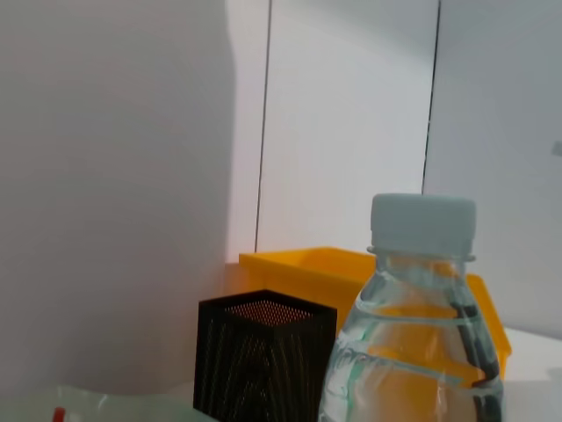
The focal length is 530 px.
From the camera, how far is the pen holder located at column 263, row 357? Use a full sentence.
The estimated depth of the pen holder located at column 263, row 357 from the camera is 33.6cm.

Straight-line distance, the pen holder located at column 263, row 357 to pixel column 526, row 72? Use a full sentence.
Measured point to point, the pen holder located at column 263, row 357 and pixel column 526, row 72 are 63.6cm apart.

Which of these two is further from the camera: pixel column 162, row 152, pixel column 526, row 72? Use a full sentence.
Of pixel column 162, row 152 and pixel column 526, row 72, the camera is farther from pixel column 526, row 72.

